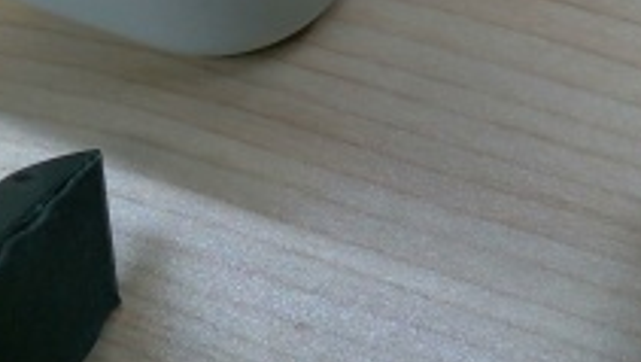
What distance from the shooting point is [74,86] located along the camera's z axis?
0.380 feet

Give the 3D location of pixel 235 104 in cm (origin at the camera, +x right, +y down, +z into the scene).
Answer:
(-1.4, -1.3, 11.3)

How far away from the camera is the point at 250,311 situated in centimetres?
9.9

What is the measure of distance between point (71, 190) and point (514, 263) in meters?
0.063

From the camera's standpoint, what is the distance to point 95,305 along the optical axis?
86mm

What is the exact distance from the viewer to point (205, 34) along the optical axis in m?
0.105

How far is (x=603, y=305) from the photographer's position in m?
0.096

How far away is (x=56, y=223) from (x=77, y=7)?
0.048 m

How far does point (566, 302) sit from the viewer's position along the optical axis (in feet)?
0.317

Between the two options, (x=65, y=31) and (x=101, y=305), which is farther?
(x=65, y=31)

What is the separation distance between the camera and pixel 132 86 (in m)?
0.115

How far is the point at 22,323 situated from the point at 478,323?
6.0 cm

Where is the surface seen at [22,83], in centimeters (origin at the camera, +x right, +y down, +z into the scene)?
(-5.2, -1.7, 11.6)

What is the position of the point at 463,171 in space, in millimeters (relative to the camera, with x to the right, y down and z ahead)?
(23, -2, 106)

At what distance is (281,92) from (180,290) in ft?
0.120

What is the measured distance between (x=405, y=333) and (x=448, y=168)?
2.7cm

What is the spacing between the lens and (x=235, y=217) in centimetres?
10.5

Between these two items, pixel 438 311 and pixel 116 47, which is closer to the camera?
pixel 438 311

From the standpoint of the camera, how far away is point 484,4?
0.119 metres

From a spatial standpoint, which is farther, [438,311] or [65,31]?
[65,31]
